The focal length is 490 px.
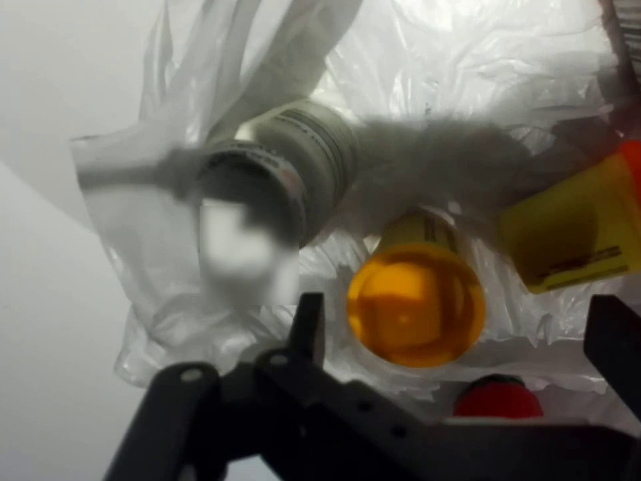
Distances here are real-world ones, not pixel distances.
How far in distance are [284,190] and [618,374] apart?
108mm

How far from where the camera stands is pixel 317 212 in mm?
155

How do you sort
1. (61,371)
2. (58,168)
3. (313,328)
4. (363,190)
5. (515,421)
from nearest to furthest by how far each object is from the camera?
(515,421) < (313,328) < (363,190) < (58,168) < (61,371)

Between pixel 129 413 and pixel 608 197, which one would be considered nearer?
pixel 608 197

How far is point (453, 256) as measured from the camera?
172 millimetres

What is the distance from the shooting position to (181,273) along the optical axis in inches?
6.08

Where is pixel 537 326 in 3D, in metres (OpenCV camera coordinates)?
(0.102, 0.041, 0.223)

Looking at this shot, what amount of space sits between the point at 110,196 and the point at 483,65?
138 millimetres

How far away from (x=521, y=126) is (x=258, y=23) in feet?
0.359

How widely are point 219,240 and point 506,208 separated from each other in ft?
0.392

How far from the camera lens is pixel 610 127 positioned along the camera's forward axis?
0.598 feet

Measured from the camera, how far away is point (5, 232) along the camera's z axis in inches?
10.98

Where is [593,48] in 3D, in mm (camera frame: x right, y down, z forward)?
(100, -71, 172)

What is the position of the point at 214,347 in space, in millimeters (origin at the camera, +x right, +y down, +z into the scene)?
(-43, 44, 205)

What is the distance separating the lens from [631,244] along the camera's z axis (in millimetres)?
159

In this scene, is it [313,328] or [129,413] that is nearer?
[313,328]

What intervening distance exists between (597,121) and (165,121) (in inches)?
6.17

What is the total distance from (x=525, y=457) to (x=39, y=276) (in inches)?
11.03

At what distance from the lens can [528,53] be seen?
177 mm

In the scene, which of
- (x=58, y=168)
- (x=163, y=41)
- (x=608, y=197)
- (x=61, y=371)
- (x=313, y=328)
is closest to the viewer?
(x=313, y=328)

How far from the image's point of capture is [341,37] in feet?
0.619

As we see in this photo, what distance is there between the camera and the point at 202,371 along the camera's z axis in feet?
0.364

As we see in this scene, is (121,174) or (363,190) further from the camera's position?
(363,190)
